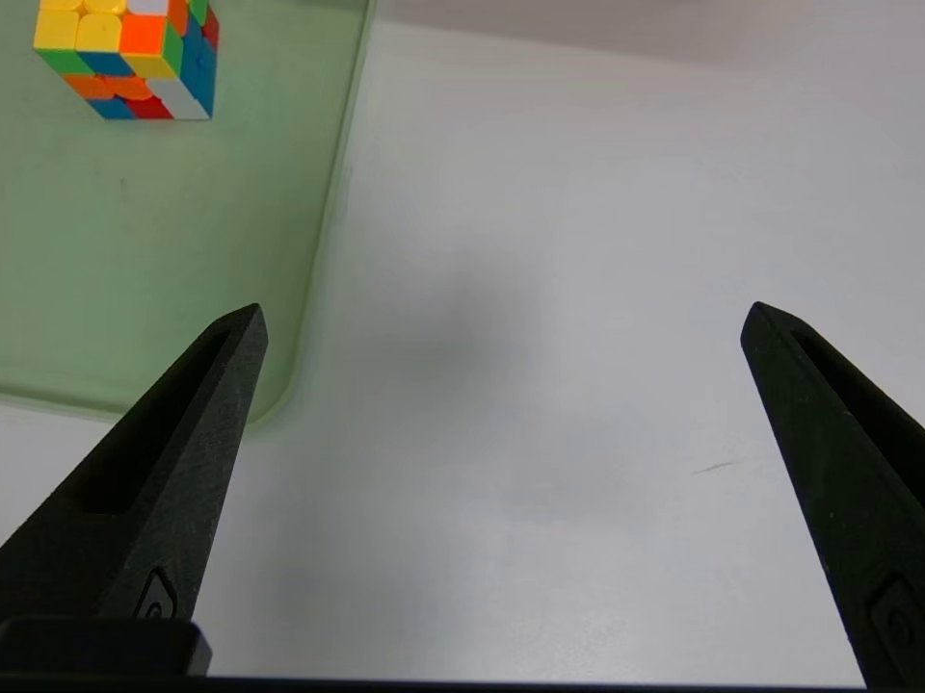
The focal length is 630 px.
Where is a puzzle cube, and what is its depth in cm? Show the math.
Pixel: (128, 49)
Opposite edges: (44, 60), (216, 60)
Size in the image = 216 - 44 = 172 px
True size ~ 7.5 cm
Depth = focal length * true size / size in the image = 630 * 7.5 / 172 = 27.5 cm
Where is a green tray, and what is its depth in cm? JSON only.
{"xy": [51, 234], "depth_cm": 30.6}
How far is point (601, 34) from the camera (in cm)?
33.1
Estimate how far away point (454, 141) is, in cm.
31.8
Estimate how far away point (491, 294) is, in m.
0.304
